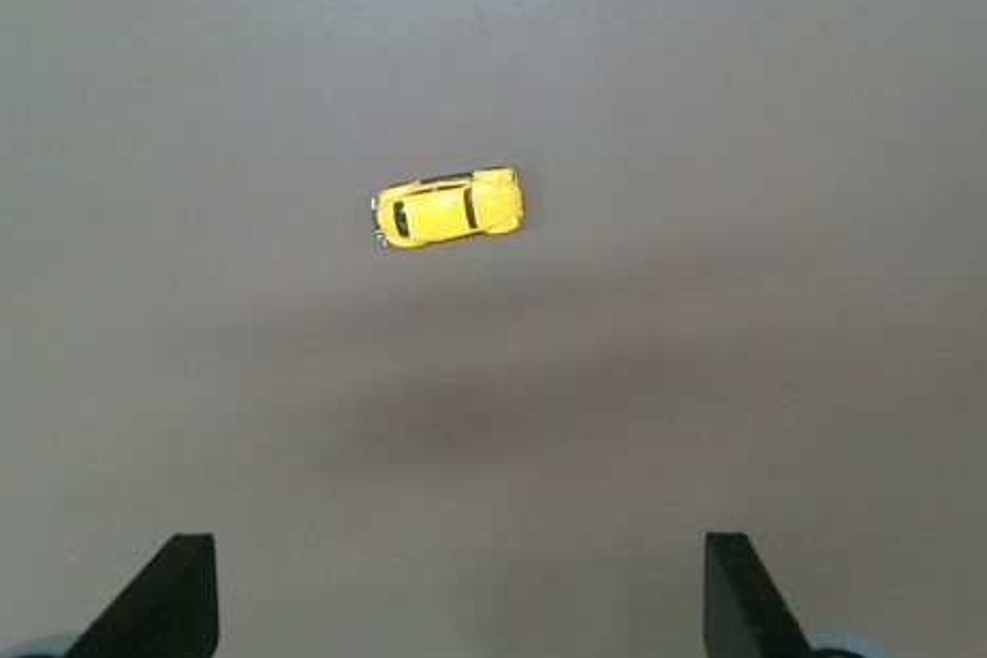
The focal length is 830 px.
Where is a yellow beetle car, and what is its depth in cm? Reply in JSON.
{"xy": [426, 212], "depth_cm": 58.6}
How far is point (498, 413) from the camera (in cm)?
65.0
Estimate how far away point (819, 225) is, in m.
0.631
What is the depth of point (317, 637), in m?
0.680
